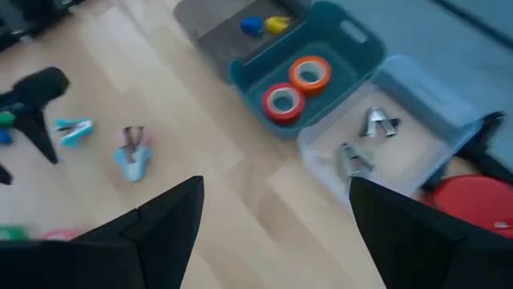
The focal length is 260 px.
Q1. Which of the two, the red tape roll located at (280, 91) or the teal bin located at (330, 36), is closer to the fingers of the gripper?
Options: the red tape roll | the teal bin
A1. the red tape roll

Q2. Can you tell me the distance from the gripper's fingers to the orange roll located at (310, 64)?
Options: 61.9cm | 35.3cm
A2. 35.3cm

